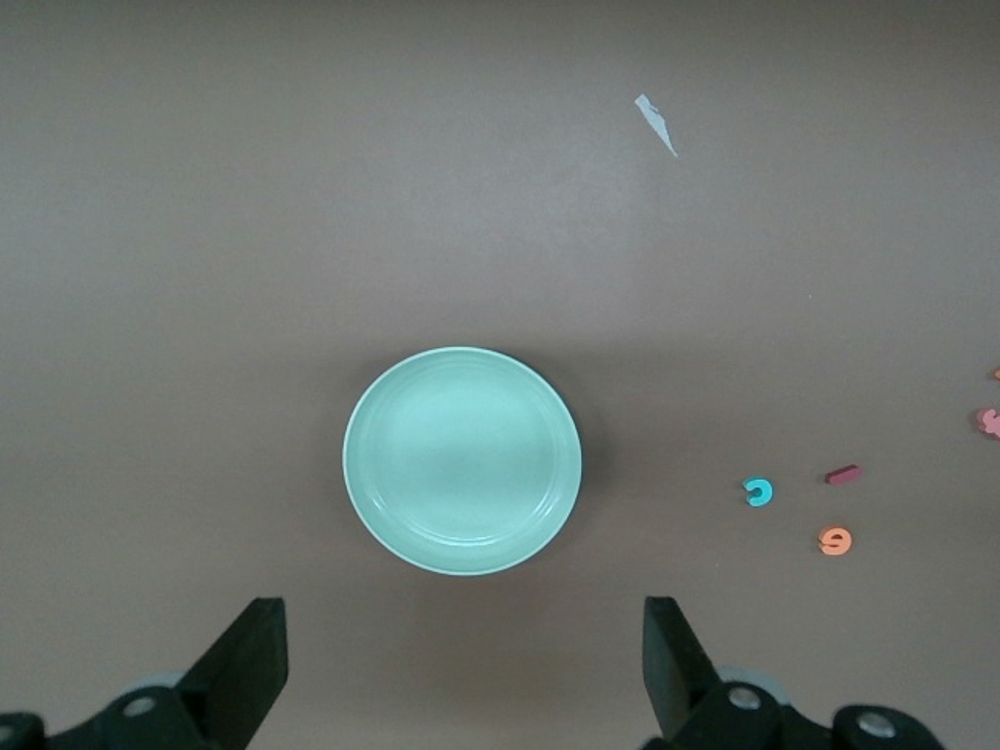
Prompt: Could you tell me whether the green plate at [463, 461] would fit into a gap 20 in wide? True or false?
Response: true

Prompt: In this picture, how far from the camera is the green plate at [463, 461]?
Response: around 52.0 cm

